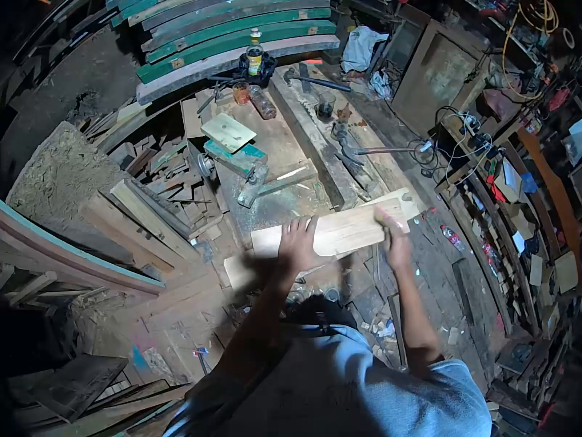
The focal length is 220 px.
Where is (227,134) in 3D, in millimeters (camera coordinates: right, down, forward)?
(-211, -278, 688)

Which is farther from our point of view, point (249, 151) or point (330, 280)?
point (330, 280)

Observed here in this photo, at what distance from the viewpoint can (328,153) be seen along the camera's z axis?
0.63 metres

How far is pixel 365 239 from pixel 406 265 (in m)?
0.14

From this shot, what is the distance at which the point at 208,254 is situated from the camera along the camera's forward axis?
1339 millimetres

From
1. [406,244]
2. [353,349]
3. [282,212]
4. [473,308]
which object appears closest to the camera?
[353,349]

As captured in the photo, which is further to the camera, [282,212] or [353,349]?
[282,212]

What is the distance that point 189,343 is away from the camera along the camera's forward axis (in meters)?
1.23

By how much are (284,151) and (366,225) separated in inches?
14.88

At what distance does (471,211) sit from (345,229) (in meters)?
1.68

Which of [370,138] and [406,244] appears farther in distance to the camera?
[370,138]

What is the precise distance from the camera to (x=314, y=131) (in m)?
0.66

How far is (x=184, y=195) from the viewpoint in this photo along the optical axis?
120.2 cm

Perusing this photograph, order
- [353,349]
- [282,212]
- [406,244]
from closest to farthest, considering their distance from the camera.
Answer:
[353,349] < [406,244] < [282,212]

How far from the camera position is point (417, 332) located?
0.38m

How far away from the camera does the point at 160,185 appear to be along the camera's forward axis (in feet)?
3.37

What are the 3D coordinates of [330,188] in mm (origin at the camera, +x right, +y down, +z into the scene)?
(118, -88, 652)

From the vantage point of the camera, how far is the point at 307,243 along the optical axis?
0.57 metres

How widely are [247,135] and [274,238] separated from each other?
34.7cm

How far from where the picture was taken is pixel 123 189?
0.74 metres

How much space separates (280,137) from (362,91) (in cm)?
162.4

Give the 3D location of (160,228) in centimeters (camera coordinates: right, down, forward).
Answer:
(-65.9, 5.3, 99.6)

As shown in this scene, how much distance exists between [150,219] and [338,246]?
2.853 feet
